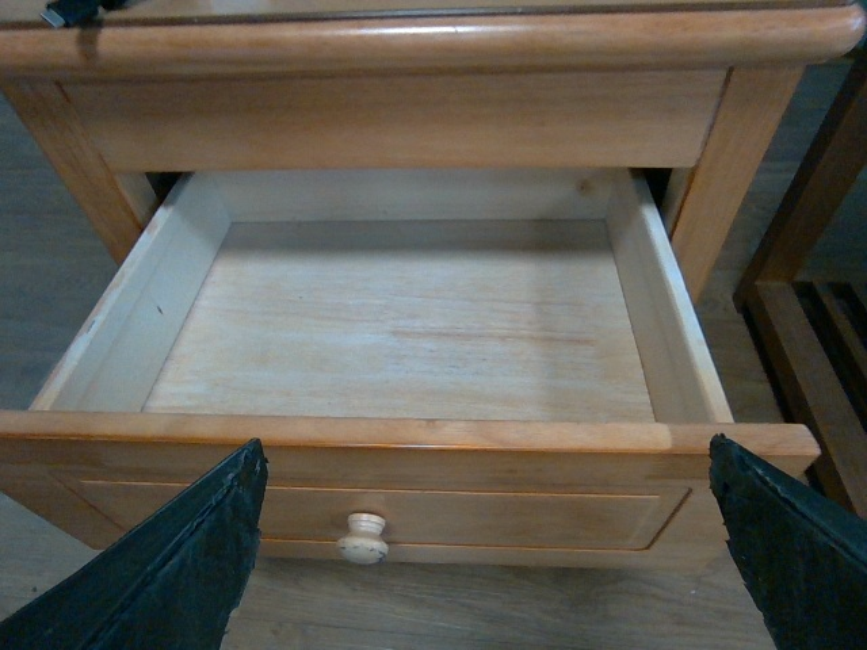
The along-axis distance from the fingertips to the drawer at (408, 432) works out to 3.6 in.
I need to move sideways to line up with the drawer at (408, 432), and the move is 0.7 in left.
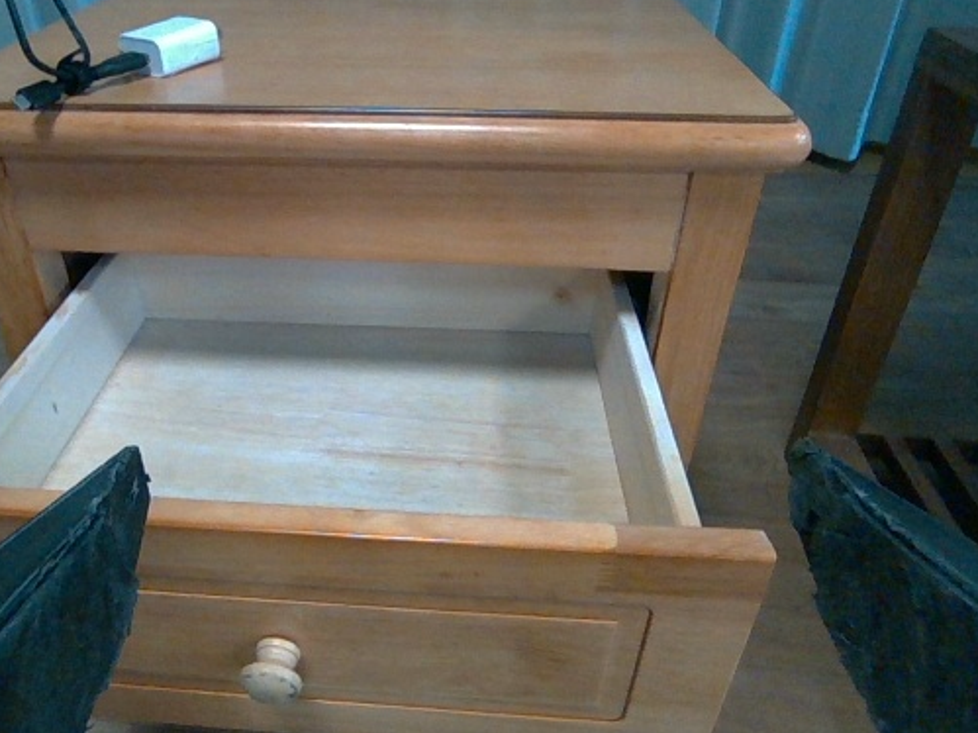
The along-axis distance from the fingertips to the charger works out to 15.0 in.
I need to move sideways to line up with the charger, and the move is 5.4 in left.
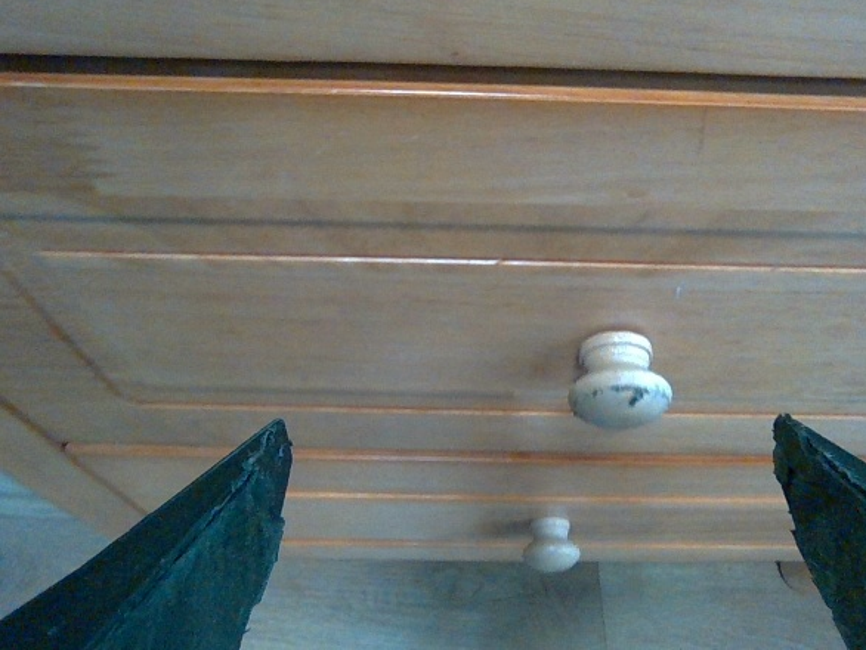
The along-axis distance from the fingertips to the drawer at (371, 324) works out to 1.8 in.
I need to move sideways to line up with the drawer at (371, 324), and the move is 1.3 in left.
